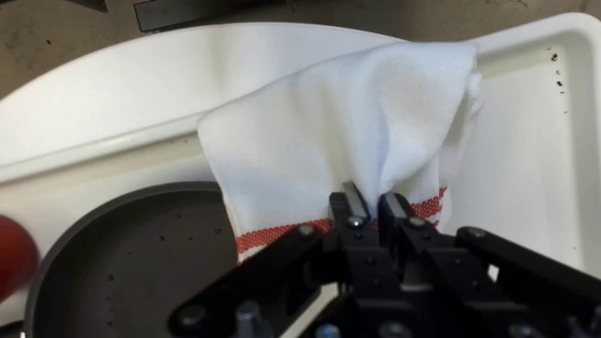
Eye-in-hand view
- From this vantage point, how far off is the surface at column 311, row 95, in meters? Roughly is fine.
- 0.17 meters.
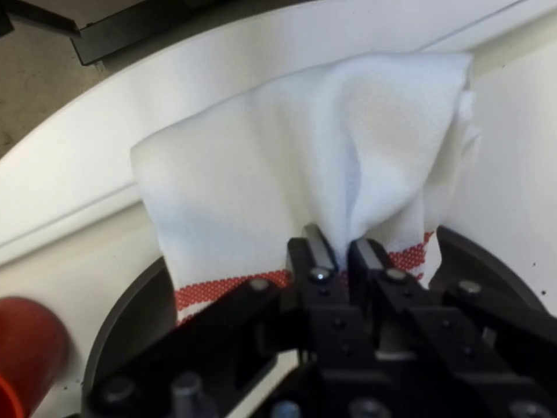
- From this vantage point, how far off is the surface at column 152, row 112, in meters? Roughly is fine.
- 0.28 meters.
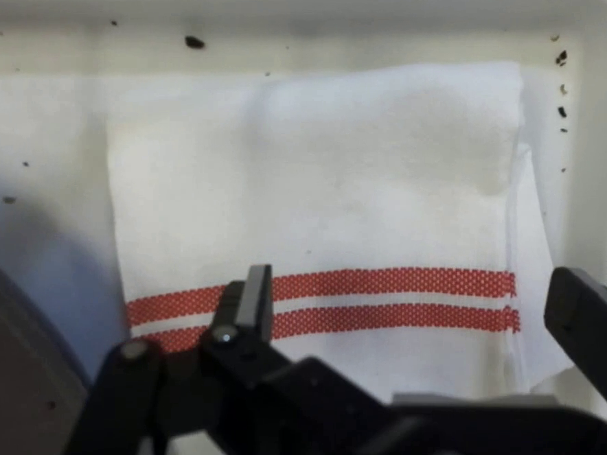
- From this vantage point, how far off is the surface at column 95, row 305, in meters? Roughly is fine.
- 0.21 meters.
